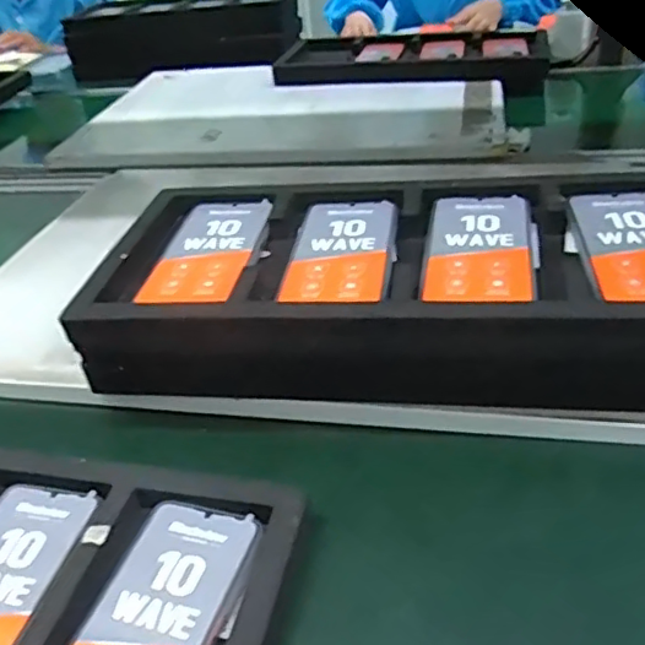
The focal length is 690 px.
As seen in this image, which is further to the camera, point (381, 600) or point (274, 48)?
point (274, 48)

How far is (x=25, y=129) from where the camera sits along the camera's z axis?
1439 mm

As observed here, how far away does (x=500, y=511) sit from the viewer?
45.7 cm

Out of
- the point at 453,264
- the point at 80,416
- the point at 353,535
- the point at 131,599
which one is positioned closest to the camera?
the point at 131,599

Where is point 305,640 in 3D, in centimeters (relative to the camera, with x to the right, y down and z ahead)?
(-0.9, 18.2, 39.5)

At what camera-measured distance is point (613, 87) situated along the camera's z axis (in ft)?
4.172

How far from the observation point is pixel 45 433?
57.7 centimetres

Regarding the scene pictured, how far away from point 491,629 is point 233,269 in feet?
1.005

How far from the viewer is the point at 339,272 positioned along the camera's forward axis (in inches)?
20.51

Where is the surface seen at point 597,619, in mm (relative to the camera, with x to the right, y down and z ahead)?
(160, 173, 402)

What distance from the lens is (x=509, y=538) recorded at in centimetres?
44.2

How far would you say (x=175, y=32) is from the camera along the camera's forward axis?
4.880 ft

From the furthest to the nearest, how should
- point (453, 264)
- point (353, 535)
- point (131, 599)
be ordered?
point (453, 264)
point (353, 535)
point (131, 599)

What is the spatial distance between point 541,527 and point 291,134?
76.0 cm

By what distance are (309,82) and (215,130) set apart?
0.272 meters

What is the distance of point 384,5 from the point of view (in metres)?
1.650

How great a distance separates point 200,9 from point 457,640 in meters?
1.411

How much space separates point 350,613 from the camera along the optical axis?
16.14 inches

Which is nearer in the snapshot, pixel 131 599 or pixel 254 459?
pixel 131 599

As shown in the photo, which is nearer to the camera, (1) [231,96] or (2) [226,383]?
(2) [226,383]

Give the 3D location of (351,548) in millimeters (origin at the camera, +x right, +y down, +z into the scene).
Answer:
(19, 146, 445)

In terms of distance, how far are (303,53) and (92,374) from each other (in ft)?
3.215

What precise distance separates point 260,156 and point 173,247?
469mm
